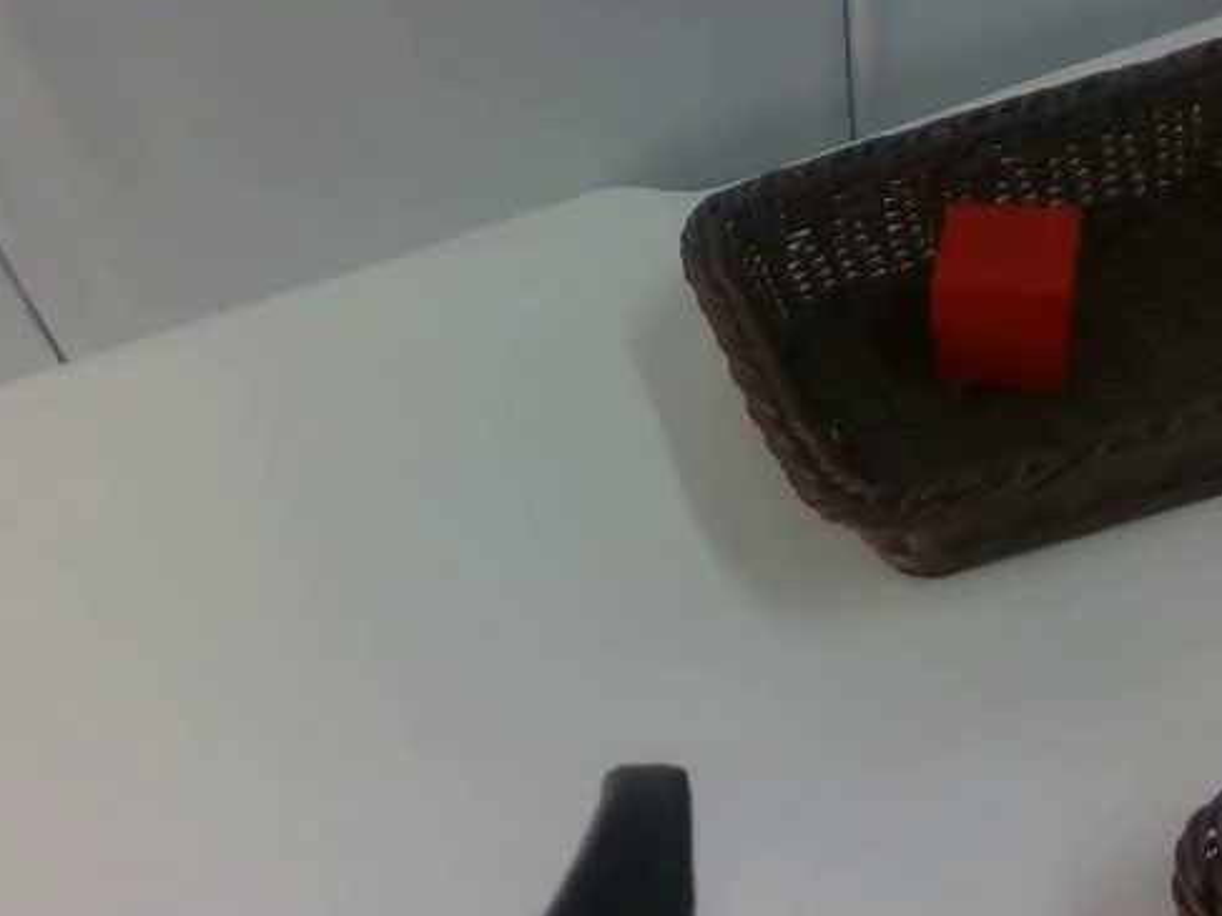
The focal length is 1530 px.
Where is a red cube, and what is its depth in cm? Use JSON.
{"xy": [1007, 257], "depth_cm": 56.3}
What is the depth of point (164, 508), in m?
0.642
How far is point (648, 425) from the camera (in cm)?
63.2
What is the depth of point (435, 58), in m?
0.667
